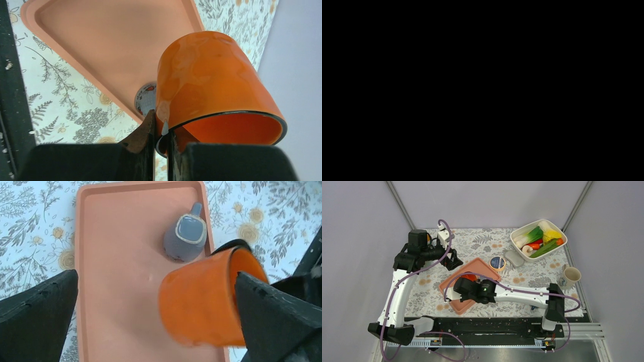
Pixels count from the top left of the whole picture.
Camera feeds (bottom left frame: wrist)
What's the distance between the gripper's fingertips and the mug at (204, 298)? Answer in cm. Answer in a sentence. The mug at (204, 298) is located 9.4 cm from the end effector's fingertips.
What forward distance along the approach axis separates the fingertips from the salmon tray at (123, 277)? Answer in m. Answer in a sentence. In the pointing direction, the distance still to close between the jaws and the salmon tray at (123, 277) is 0.162 m.
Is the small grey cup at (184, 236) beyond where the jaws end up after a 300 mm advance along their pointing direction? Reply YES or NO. NO.
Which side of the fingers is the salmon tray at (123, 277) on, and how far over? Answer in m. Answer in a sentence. The sideways correction needed to align the end effector with the salmon tray at (123, 277) is 0.056 m to the left.
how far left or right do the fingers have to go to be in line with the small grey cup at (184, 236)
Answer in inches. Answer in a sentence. The left/right displacement of the small grey cup at (184, 236) relative to the tool tip is 1.5 in to the right.
